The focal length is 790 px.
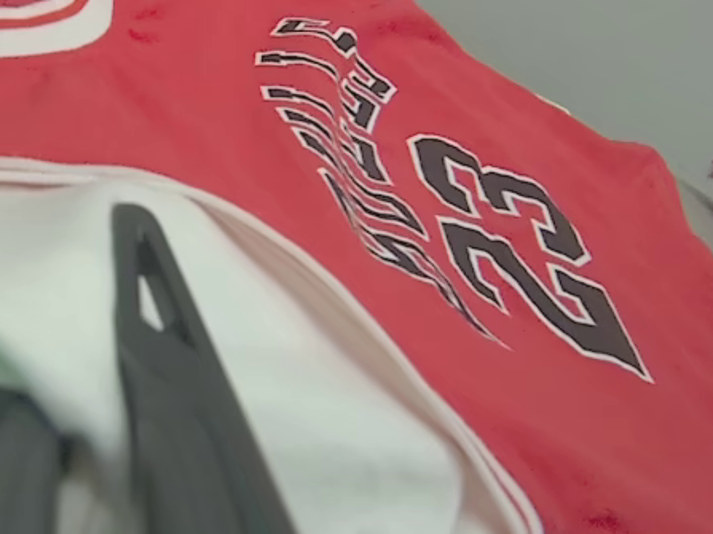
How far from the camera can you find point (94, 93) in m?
0.206

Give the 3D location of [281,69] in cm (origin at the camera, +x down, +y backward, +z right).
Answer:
(-7.5, -29.6, -2.7)

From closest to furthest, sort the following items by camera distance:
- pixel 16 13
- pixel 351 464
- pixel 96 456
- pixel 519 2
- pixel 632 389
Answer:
pixel 96 456
pixel 351 464
pixel 16 13
pixel 632 389
pixel 519 2

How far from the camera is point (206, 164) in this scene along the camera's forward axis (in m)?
0.215

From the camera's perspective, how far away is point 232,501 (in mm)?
68

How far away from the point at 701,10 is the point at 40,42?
0.818m

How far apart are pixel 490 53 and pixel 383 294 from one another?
0.691m

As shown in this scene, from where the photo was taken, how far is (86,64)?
0.213 metres

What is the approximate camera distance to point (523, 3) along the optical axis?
841mm

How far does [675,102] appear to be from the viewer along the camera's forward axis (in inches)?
37.99

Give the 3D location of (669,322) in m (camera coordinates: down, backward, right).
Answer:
(0.021, -0.382, 0.126)

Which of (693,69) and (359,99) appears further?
(693,69)

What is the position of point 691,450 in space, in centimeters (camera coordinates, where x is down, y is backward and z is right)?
(6.2, -32.2, 11.2)

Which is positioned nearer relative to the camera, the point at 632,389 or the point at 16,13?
the point at 16,13

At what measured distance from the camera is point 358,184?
27.8cm

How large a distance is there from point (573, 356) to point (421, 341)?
0.086m

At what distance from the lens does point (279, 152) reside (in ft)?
0.835

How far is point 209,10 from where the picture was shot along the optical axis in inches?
11.38

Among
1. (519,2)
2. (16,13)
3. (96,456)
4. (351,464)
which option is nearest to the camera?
(96,456)

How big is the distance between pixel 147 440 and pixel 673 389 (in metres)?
0.305

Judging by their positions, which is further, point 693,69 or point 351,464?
point 693,69

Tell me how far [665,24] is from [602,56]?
2.49 inches

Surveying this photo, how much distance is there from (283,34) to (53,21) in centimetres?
11.8
